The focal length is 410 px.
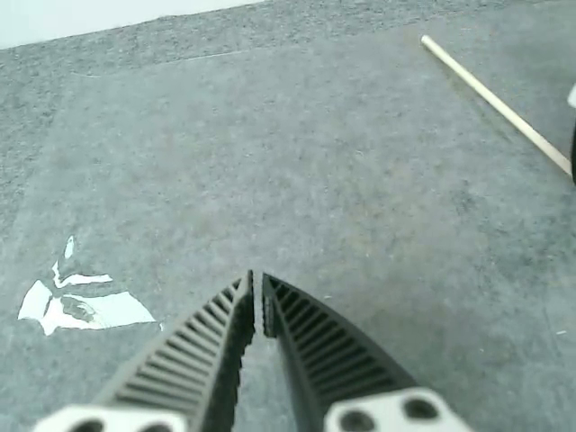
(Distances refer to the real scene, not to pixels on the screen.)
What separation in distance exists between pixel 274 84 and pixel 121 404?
20.4 centimetres

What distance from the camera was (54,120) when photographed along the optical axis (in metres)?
0.267

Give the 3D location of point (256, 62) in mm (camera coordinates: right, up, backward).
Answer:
(-15, 93, -254)

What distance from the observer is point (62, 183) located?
24.0cm

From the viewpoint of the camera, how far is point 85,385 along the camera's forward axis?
0.180m

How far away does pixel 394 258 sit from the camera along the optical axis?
20.1cm

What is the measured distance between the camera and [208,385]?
83 mm

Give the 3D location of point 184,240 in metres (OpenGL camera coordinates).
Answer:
(-0.047, -0.014, -0.202)

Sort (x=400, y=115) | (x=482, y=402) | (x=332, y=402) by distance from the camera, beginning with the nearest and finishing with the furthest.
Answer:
(x=332, y=402), (x=482, y=402), (x=400, y=115)

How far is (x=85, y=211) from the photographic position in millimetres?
225

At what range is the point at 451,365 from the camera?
181 mm

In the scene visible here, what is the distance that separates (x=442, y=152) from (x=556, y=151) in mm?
68

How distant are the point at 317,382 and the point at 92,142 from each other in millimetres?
220

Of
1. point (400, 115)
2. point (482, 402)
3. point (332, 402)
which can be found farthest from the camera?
point (400, 115)

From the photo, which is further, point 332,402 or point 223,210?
point 223,210

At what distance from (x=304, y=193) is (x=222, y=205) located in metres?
0.043

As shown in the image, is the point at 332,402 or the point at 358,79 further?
the point at 358,79

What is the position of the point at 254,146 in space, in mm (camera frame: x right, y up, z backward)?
(-15, 37, -226)

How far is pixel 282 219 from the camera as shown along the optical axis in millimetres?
208

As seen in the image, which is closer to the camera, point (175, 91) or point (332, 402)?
point (332, 402)

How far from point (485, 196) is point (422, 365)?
0.098 m

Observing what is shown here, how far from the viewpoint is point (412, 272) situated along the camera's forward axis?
0.199 m

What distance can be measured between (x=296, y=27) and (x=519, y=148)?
15.5 centimetres
